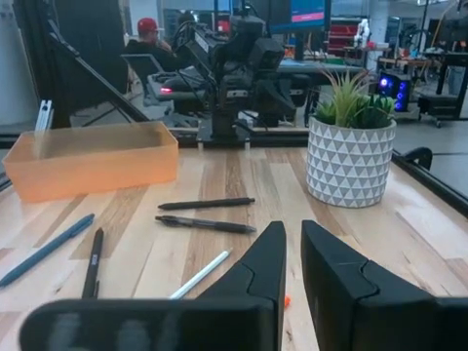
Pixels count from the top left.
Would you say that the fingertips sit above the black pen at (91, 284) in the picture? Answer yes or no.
Yes.
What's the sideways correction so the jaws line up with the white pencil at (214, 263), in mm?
Should be 64 millimetres to the left.
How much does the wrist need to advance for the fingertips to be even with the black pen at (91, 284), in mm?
Approx. 164 millimetres.
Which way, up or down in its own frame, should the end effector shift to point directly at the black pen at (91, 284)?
It's down.
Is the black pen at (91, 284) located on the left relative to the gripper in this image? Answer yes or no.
Yes.
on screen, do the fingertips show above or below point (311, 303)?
In the image, the fingertips are above point (311, 303).
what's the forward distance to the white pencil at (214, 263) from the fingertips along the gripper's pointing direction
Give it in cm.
Still 20.2 centimetres.
